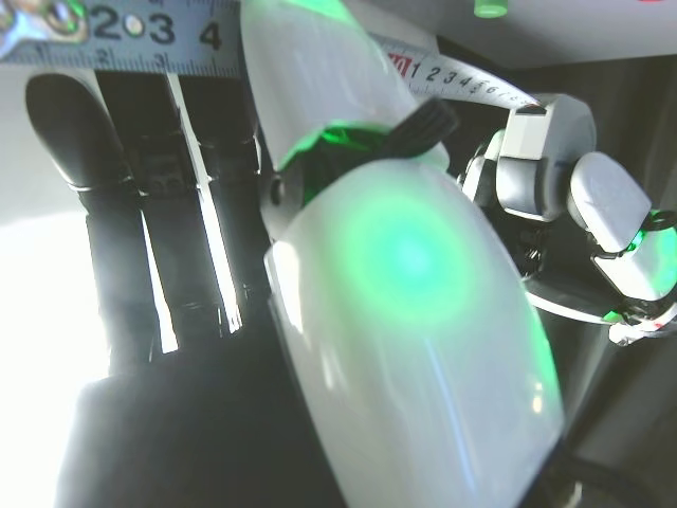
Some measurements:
camera to the spot at pixel (547, 31) distance pls
50.0 centimeters
Say the depth of the spot at pixel (654, 410).
65.2 centimeters
Based on this photo, what's the distance between the spot at pixel (661, 143) and the spot at pixel (494, 60)?
35.1 centimeters
Is the spot at pixel (652, 387) out past 140 centimeters from the camera? Reply YES or NO.
NO
Give me the range from the camera to the spot at pixel (494, 60).
67.2 centimeters
How far from the camera would you say the spot at pixel (659, 429) is?
65.1 centimeters
Length of the straight line joining the spot at pixel (652, 387) and the spot at pixel (547, 31)?
70.4 centimeters
Compute the norm of the vector from the spot at pixel (654, 410) to the spot at pixel (659, 429).
4.3 centimeters
